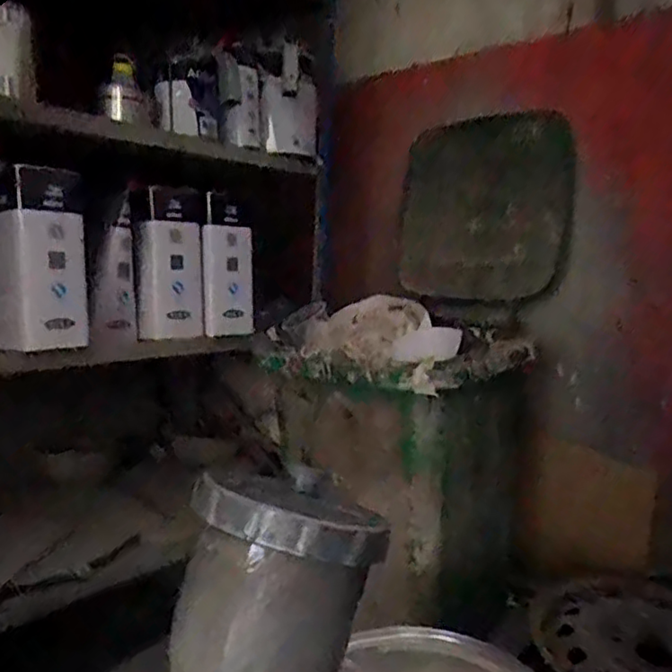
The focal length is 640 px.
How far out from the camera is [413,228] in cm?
130.3

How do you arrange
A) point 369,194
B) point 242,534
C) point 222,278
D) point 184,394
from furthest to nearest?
point 184,394
point 369,194
point 222,278
point 242,534

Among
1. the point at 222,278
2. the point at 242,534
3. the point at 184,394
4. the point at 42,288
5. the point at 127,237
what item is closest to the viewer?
the point at 242,534

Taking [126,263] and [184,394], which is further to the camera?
[184,394]

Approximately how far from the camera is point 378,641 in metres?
0.653

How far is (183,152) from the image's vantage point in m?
1.064

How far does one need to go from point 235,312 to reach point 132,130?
343 millimetres

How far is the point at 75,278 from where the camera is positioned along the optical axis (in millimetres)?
917

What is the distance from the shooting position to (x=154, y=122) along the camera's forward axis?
1.022 metres

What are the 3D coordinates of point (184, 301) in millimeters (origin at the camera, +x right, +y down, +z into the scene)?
(-257, -59, 1086)

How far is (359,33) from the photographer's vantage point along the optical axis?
1453mm

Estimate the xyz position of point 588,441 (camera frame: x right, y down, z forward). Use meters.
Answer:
(0.461, 0.193, 1.171)

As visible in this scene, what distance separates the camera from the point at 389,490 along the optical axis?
0.951 meters

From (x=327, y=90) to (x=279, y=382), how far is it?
0.634 metres

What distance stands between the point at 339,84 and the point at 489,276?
48.0 centimetres

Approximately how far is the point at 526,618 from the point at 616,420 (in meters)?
0.368

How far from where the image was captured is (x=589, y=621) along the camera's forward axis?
1056 mm

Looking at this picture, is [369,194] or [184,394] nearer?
[369,194]

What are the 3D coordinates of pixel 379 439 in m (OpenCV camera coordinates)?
(0.066, 0.158, 0.971)

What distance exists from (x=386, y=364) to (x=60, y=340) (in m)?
0.463

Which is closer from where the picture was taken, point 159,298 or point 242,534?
point 242,534

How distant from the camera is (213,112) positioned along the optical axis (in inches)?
42.22

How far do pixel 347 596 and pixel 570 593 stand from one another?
3.000 ft
